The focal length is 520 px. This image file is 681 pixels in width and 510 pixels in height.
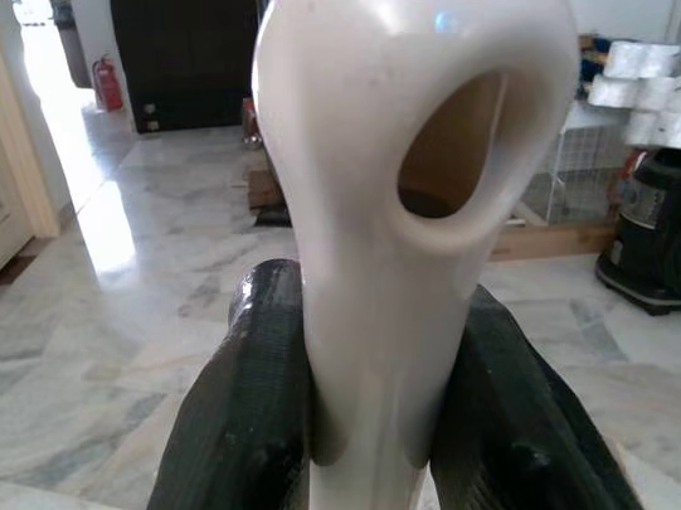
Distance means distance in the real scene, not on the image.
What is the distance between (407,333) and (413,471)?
0.03 metres

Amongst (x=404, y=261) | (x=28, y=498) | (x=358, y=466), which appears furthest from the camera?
(x=28, y=498)

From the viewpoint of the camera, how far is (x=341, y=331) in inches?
2.44

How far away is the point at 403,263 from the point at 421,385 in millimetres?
20

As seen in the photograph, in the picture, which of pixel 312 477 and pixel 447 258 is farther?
pixel 312 477

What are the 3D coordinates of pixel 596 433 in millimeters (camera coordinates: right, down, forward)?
(30, 21, 60)

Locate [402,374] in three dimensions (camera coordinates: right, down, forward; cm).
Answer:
(0.8, 1.5, 6.4)

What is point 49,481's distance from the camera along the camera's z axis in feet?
3.27

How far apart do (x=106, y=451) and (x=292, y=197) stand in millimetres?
1180

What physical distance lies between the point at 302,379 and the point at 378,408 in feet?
0.04

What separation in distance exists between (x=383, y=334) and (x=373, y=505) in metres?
0.04

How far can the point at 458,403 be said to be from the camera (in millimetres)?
66

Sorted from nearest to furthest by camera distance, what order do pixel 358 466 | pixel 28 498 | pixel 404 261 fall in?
pixel 404 261
pixel 358 466
pixel 28 498

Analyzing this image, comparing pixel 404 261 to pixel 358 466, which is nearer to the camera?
pixel 404 261

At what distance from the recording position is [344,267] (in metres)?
0.06

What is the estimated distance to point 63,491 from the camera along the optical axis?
0.98 metres

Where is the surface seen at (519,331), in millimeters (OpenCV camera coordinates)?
(25, 11, 73)

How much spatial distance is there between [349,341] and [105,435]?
1209 mm

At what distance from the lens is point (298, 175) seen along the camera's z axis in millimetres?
56

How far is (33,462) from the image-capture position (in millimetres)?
1036

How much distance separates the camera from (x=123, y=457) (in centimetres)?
104.0

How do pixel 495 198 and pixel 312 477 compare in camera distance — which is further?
pixel 312 477

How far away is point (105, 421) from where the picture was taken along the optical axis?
112.4cm
